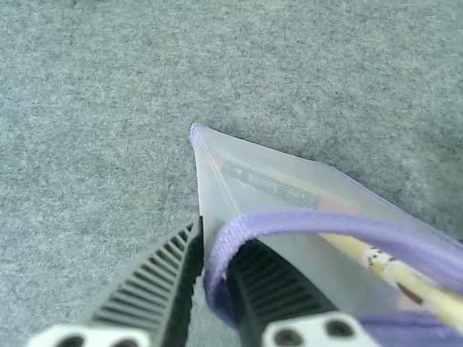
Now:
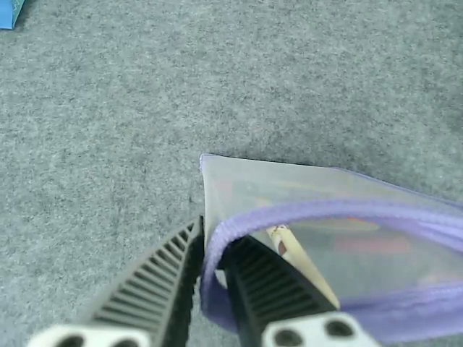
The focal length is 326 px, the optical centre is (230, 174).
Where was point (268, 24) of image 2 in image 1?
[342, 28]
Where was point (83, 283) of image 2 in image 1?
[125, 250]
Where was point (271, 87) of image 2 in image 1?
[335, 92]
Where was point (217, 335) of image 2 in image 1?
hidden
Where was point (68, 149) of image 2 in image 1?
[130, 120]
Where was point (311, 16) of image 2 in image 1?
[387, 28]
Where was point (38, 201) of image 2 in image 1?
[95, 164]
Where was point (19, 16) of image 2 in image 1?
out of view
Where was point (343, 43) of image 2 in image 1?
[416, 60]
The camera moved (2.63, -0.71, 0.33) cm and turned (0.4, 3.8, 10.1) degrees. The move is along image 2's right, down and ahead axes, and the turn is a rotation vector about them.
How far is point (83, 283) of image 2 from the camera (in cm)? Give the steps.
In image 1: (125, 250)
Lens distortion: small
Without the rotation = (125, 250) rotated by (-0.4, -3.8, -10.1) degrees = (116, 274)
Shift in x = 116 − 83 = 33 px
Pixels from centre = 116 − 230 = -114 px
Depth = (focal length × move right − pixels from centre × move ahead) ÷ shift = (326 × 2.63 − (-114) × 0.33) ÷ 33 = (857.38 − (-37.62)) ÷ 33 = 895 ÷ 33 = 27.1 cm
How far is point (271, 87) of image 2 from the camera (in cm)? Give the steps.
In image 1: (335, 92)
Lens distortion: small
Without the rotation = (335, 92) rotated by (-0.4, -3.8, -10.1) degrees = (296, 81)
Shift in x = 296 − 271 = 25 px
Pixels from centre = 296 − 230 = 66 px
Depth = (focal length × move right − pixels from centre × move ahead) ÷ shift = (326 × 2.63 − 66 × 0.33) ÷ 25 = (857.38 − 21.78) ÷ 25 = 835.6 ÷ 25 = 33.4 cm
